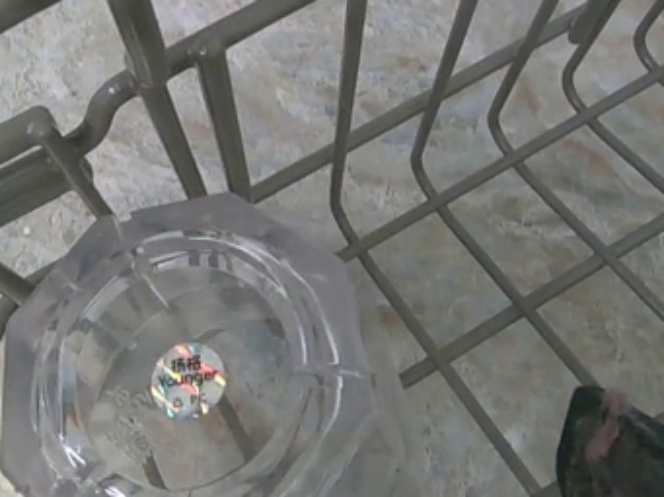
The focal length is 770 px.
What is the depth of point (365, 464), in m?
0.13
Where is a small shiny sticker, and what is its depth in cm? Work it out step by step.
Pixel: (187, 381)
Opposite edges: (188, 344), (188, 418)
Span in the image = 418 − 344 = 74 px
Actual span ≈ 1.2 cm
Depth = focal length × actual span ÷ span in the image = 770 × 1.2 ÷ 74 = 12.5 cm
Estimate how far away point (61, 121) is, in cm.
29.8
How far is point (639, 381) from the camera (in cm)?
24.2
